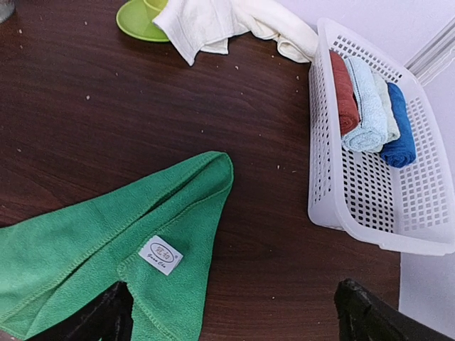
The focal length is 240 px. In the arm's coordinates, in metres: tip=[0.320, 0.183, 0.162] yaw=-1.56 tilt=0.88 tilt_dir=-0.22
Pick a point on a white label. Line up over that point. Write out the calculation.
White label: pixel (160, 255)
Going straight down, the gripper lands at: (197, 284)
Gap right in the image ~ -0.036 m
Gap up in the image ~ 0.025 m
Image right, in the arm's axes = (cos(yaw), sin(yaw)) = (cos(-1.56), sin(-1.56)) = (0.011, -1.000)
Image up, in the arm's axes = (-sin(yaw), cos(yaw)) = (1.000, 0.011)
Move = gap right * image right + gap up * image up = -0.036 * (0.011, -1.000) + 0.025 * (1.000, 0.011) = (0.025, 0.036) m
Target = tip + move = (0.320, 0.183) + (0.025, 0.036) = (0.345, 0.219) m
Length of the move = sqrt(0.025**2 + 0.036**2) = 0.044 m
Lined up to begin with (within 0.02 m)? 0.044 >= 0.02, so no
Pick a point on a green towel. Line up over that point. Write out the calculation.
Green towel: pixel (64, 255)
Going straight down, the gripper lands at: (197, 284)
Gap right in the image ~ -0.130 m
Gap up in the image ~ 0.014 m
Image right, in the arm's axes = (cos(yaw), sin(yaw)) = (cos(-1.56), sin(-1.56)) = (0.011, -1.000)
Image up, in the arm's axes = (-sin(yaw), cos(yaw)) = (1.000, 0.011)
Move = gap right * image right + gap up * image up = -0.130 * (0.011, -1.000) + 0.014 * (1.000, 0.011) = (0.013, 0.130) m
Target = tip + move = (0.320, 0.183) + (0.013, 0.130) = (0.333, 0.313) m
Length of the move = sqrt(0.013**2 + 0.130**2) = 0.131 m
Lined up to begin with (within 0.02 m)? 0.131 >= 0.02, so no
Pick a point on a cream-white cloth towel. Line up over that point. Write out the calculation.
Cream-white cloth towel: pixel (196, 25)
Going straight down, the gripper lands at: (197, 284)
Gap right in the image ~ -0.026 m
Gap up in the image ~ 0.332 m
Image right, in the arm's axes = (cos(yaw), sin(yaw)) = (cos(-1.56), sin(-1.56)) = (0.011, -1.000)
Image up, in the arm's axes = (-sin(yaw), cos(yaw)) = (1.000, 0.011)
Move = gap right * image right + gap up * image up = -0.026 * (0.011, -1.000) + 0.332 * (1.000, 0.011) = (0.332, 0.030) m
Target = tip + move = (0.320, 0.183) + (0.332, 0.030) = (0.652, 0.213) m
Length of the move = sqrt(0.332**2 + 0.030**2) = 0.333 m
Lined up to begin with (within 0.02 m)? 0.333 >= 0.02, so no
